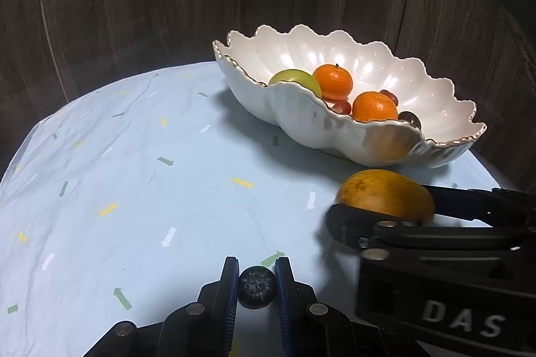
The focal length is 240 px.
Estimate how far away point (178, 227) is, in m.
0.144
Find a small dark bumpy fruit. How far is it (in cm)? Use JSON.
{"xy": [255, 287], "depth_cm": 11.0}
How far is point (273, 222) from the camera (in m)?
0.150
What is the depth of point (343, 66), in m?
0.288
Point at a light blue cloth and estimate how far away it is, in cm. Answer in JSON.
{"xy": [123, 191], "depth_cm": 15.9}
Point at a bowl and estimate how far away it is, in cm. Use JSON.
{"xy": [297, 110], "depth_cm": 13.2}
